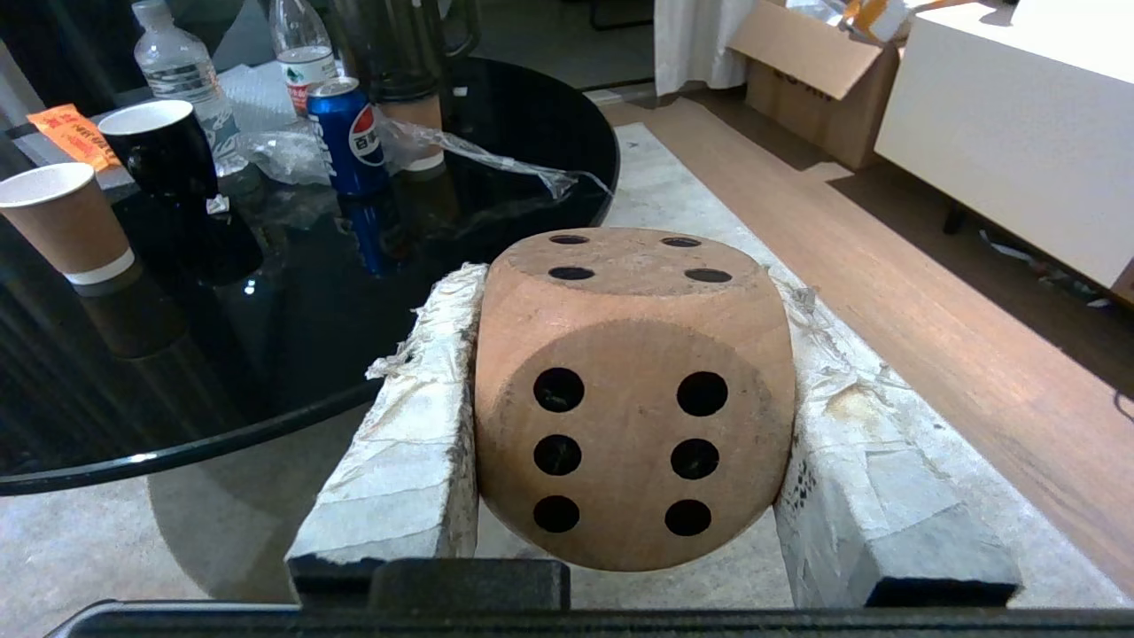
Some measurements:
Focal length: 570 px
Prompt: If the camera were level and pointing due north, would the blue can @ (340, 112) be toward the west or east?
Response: West

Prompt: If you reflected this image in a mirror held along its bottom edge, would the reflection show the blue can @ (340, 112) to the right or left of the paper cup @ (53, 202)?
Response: Right

